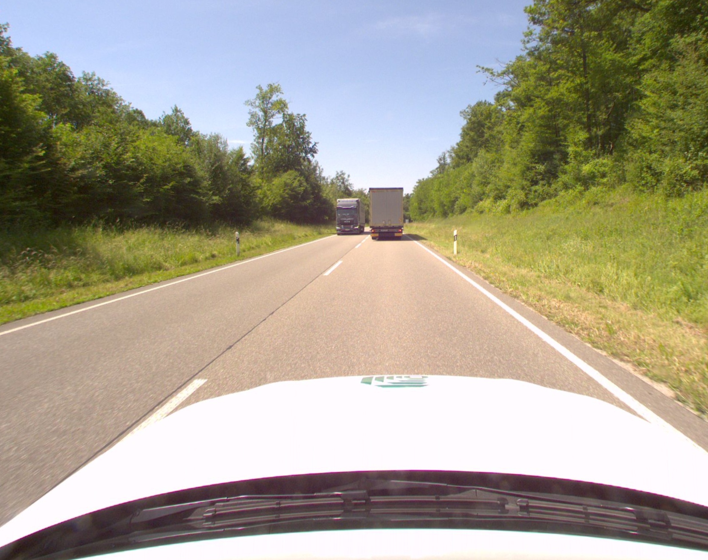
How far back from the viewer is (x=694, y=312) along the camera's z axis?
595 cm

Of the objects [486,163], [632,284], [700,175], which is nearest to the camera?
[632,284]

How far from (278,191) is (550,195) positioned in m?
36.6

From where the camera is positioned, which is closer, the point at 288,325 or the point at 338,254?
the point at 288,325

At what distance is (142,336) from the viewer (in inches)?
240

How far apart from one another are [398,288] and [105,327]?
5.41 meters

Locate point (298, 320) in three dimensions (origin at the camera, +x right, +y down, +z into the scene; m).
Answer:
(-0.84, 0.59, 6.70)

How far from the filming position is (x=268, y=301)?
8.34 meters

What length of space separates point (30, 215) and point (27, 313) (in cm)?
1087

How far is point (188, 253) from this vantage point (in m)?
17.6

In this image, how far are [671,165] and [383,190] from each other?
18.9 metres

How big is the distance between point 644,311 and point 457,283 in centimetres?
399

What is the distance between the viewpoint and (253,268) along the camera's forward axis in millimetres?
14616

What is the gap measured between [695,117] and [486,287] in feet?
35.0

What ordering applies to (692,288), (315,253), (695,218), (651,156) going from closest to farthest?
(692,288)
(695,218)
(651,156)
(315,253)

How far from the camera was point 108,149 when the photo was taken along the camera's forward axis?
20317mm

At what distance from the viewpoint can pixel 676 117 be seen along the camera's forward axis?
1331cm

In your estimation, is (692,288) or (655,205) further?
(655,205)

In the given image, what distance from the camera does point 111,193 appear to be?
2042 cm

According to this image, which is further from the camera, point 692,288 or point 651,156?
point 651,156

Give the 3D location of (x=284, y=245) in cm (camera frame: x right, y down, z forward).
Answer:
(-436, -229, 2707)

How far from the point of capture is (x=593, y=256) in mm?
10329

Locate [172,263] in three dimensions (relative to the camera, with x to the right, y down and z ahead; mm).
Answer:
(-6733, -687, 16285)
